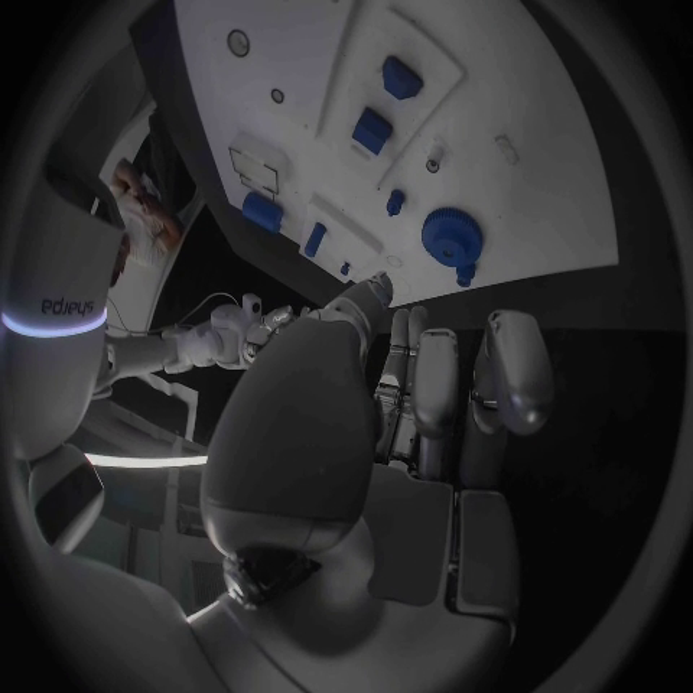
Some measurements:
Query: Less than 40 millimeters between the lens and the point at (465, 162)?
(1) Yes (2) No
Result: 2
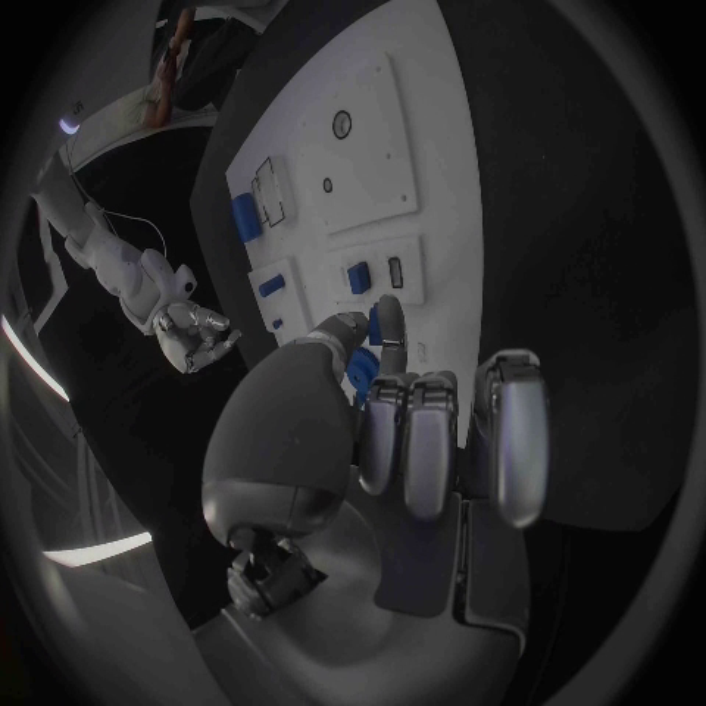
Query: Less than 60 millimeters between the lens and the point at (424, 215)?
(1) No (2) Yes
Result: 1
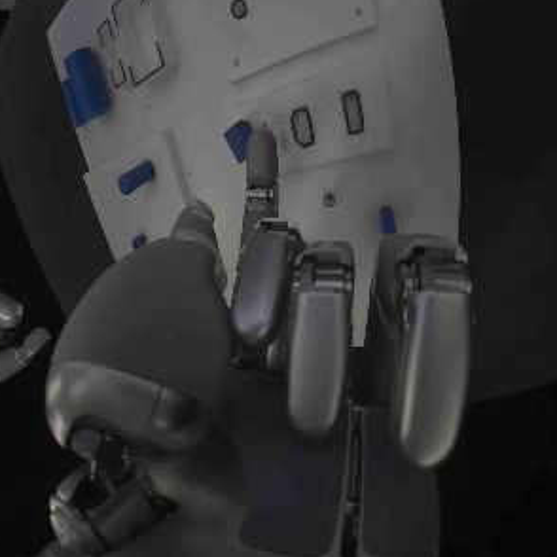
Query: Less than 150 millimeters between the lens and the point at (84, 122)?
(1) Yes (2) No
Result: 2
